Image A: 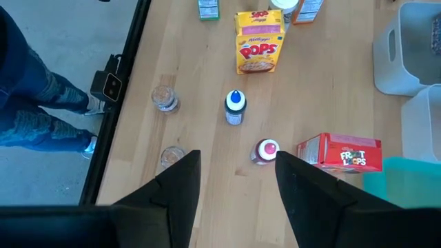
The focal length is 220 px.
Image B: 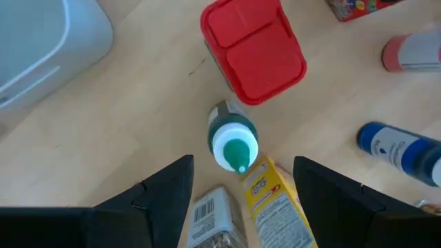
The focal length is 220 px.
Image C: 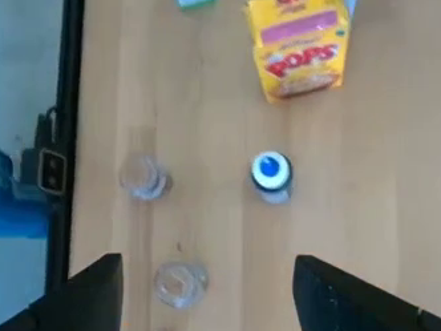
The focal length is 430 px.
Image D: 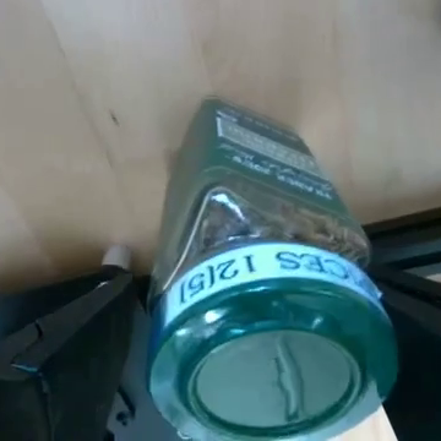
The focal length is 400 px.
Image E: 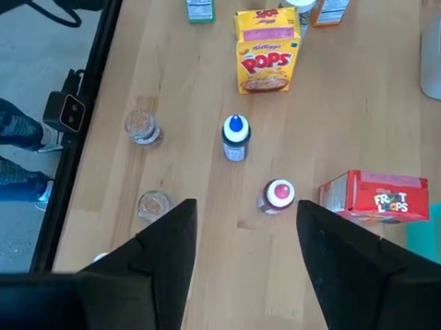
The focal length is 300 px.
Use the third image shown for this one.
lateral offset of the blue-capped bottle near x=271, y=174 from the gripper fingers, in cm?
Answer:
right 6.6 centimetres
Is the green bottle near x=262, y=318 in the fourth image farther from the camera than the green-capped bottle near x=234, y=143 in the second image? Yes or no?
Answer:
no
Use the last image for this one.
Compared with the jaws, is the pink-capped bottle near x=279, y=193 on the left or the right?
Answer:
right
